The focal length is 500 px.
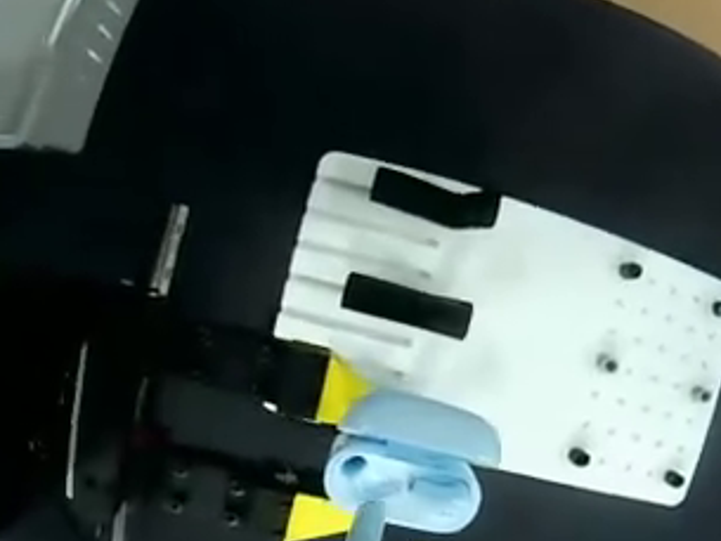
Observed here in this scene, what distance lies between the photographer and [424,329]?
0.877 feet

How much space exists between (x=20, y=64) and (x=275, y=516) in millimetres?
417

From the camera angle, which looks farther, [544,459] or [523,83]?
[523,83]

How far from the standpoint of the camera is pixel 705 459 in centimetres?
27.5

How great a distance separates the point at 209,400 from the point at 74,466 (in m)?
0.161

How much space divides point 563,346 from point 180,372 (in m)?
0.224

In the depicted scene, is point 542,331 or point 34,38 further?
point 34,38

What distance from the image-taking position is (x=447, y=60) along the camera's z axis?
1.004 feet

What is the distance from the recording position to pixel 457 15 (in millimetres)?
309

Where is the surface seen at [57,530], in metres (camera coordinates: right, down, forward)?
(-0.236, 0.182, 0.292)

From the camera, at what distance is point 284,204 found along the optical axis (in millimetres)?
302

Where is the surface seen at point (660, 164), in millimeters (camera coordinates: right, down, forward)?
(200, -83, 294)

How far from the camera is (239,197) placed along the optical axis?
304 millimetres

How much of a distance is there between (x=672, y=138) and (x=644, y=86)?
0.138ft

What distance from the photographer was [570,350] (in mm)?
282

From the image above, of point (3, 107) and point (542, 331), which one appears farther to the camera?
point (3, 107)

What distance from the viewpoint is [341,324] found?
28.9cm

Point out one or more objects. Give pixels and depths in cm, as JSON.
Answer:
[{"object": "case", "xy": [405, 471], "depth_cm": 14.2}]
